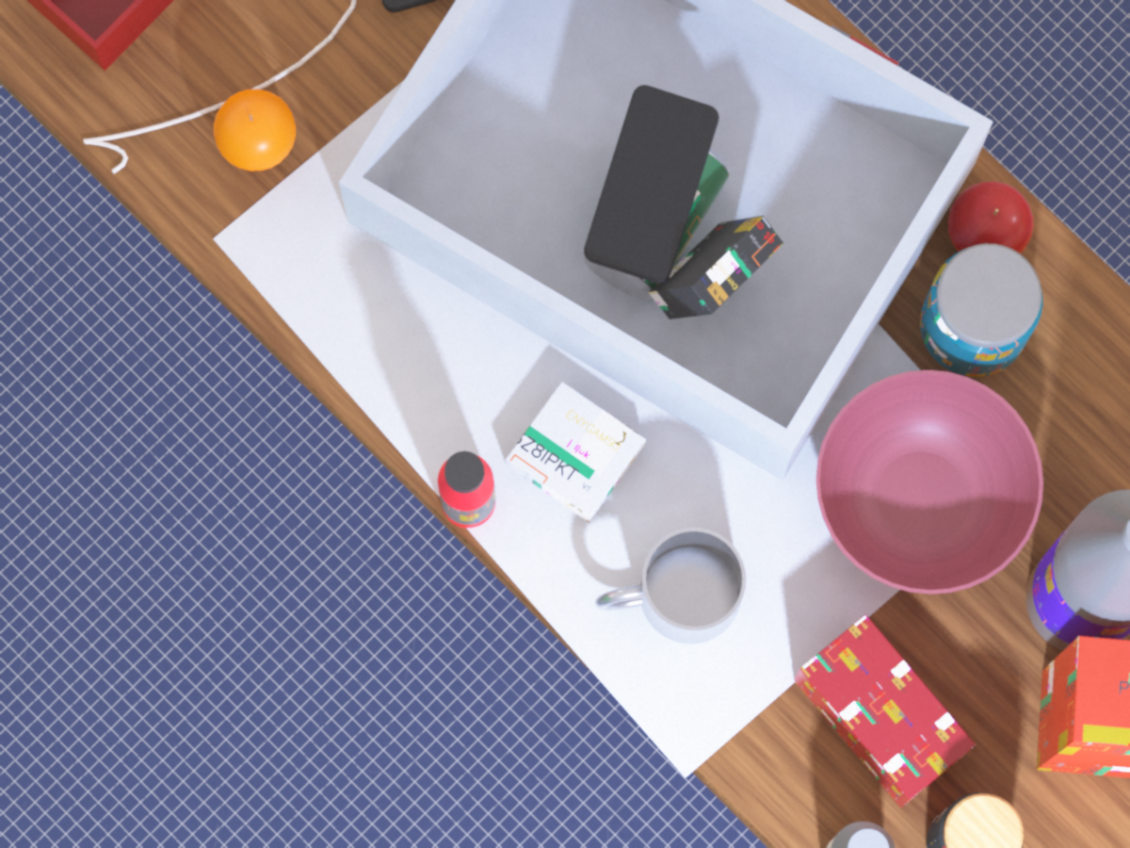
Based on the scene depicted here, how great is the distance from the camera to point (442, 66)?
2736 mm

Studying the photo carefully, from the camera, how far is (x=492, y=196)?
9.200 ft

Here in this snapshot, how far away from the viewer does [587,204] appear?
2.803 m

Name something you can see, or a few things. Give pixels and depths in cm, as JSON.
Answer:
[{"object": "box", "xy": [883, 710], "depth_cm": 265.7}, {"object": "bottle", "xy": [466, 489], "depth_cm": 262.9}]

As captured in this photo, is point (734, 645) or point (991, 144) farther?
point (991, 144)

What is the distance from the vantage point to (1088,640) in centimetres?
253.9

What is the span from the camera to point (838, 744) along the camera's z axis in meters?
2.723

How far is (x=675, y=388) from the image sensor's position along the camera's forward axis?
267.5 cm

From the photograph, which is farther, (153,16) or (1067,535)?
(153,16)

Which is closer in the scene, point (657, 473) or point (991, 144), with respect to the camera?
point (657, 473)

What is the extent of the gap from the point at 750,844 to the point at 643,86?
1.038 metres

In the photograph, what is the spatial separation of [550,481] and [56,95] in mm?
507

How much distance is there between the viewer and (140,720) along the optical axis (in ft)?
11.585

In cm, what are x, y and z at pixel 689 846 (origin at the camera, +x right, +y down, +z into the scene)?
(12.4, 41.9, 350.7)

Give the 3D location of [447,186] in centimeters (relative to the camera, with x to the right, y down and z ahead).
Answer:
(-9.3, -18.9, 280.6)

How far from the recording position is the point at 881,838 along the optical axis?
2.574m

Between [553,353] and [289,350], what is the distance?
20.7cm

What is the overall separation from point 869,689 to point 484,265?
431 millimetres
